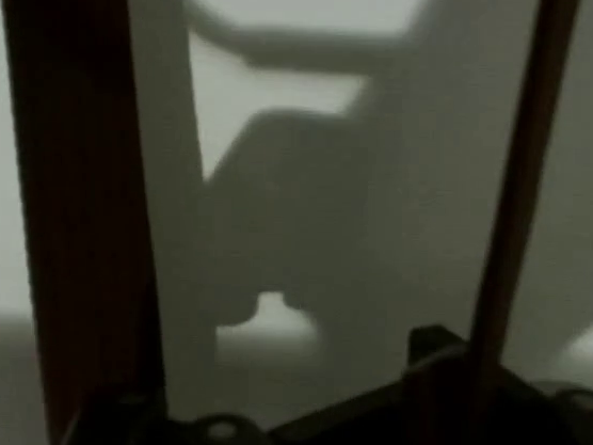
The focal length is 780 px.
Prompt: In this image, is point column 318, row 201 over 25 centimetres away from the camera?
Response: no

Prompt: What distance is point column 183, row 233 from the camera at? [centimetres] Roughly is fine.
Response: Somewhere near 19 centimetres.

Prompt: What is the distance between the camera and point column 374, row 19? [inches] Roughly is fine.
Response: Looks like 8 inches.

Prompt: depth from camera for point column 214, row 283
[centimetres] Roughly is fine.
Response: Roughly 19 centimetres from the viewpoint.

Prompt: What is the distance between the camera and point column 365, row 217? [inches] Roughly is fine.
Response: I'd say 8 inches.

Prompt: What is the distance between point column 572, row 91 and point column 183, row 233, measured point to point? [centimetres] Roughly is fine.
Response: Looks like 10 centimetres.

